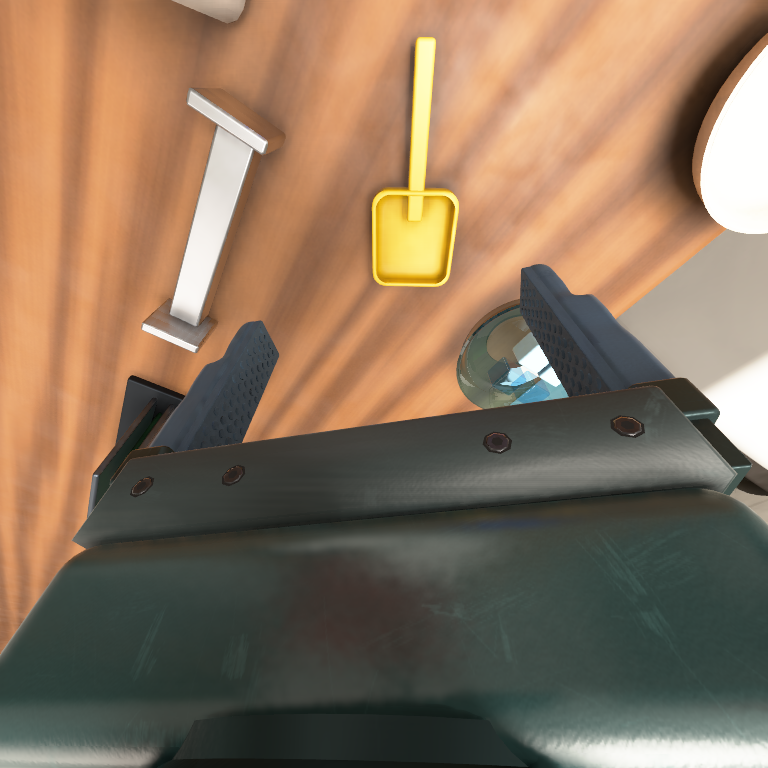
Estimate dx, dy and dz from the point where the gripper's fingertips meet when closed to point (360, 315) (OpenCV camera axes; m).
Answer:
(-0.021, -0.026, 0.131)

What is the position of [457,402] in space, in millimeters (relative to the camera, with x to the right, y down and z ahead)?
(74, 19, 342)

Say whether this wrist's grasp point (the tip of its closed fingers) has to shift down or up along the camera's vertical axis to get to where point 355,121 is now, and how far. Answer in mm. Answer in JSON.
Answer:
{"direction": "up", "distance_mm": 122}

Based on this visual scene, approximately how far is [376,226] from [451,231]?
49 mm

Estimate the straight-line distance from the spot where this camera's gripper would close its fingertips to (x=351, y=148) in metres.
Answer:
0.13

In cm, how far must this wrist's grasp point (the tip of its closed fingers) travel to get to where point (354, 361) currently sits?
16.5

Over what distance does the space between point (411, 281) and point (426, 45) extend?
0.402ft

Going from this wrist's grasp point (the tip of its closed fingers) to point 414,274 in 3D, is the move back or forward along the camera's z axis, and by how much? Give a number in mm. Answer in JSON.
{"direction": "forward", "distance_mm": 104}

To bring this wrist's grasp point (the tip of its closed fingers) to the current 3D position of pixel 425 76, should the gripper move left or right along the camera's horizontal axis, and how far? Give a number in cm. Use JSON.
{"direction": "right", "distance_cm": 1.9}

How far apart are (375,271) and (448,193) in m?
0.07

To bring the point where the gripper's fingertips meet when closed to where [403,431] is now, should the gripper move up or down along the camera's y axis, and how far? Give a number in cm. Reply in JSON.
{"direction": "down", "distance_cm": 3.9}

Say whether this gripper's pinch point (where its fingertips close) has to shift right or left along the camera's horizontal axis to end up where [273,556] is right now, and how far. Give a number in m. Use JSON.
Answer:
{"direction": "left", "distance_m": 0.019}

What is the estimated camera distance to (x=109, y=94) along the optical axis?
193mm

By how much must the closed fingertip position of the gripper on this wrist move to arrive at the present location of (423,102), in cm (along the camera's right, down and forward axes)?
(1.9, -12.0, 3.3)

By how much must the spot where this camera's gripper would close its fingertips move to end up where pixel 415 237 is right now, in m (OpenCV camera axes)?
(0.020, -0.072, 0.087)

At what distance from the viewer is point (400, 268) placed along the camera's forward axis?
252mm

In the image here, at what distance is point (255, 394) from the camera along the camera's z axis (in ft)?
0.45

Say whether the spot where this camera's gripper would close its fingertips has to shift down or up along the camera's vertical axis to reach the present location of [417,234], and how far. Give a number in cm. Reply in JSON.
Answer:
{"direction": "up", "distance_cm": 7.3}

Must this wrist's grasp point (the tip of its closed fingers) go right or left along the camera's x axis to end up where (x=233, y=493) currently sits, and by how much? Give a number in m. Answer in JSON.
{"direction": "left", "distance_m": 0.030}

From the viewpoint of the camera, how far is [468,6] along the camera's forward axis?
0.17 metres
